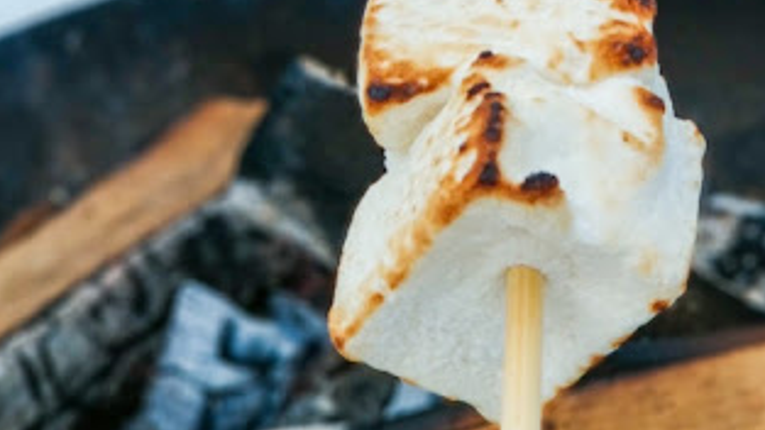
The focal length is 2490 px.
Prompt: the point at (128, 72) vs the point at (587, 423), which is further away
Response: The point at (128, 72).

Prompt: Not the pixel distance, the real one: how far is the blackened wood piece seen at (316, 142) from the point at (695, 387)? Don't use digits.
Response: Twenty-two centimetres.

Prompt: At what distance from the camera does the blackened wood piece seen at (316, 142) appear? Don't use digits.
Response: One hundred eleven centimetres.

